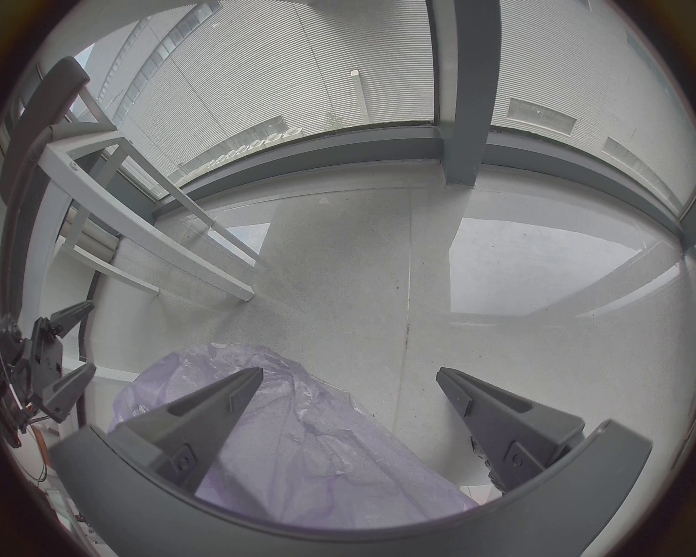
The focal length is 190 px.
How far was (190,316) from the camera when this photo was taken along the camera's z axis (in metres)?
0.394

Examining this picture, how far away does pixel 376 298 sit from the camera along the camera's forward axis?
0.294 m

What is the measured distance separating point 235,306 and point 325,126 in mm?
498

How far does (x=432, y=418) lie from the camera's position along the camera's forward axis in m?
0.211

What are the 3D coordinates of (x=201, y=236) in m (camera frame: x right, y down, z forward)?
(-0.477, -0.138, 0.506)

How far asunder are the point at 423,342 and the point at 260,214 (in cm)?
47.3

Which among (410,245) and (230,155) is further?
(230,155)

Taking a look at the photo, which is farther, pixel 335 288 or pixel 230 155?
pixel 230 155

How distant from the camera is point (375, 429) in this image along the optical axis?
22.2 centimetres

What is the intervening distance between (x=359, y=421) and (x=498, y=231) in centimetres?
38.6

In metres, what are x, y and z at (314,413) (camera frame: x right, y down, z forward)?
(-0.052, 0.204, 0.246)

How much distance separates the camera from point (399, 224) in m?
0.330

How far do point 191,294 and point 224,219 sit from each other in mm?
245

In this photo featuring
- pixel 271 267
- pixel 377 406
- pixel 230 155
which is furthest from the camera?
pixel 230 155

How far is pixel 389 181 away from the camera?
1.228 feet

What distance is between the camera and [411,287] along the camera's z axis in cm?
28.4

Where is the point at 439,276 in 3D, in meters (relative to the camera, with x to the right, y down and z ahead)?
(0.144, -0.003, 0.278)

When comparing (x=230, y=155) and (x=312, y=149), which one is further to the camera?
(x=230, y=155)

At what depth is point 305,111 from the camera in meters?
0.376

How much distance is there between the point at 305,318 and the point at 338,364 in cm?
9.5

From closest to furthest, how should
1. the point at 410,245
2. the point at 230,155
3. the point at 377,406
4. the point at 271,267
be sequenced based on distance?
1. the point at 377,406
2. the point at 410,245
3. the point at 271,267
4. the point at 230,155

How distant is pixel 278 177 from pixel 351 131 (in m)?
0.243

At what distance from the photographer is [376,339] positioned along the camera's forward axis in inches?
10.71
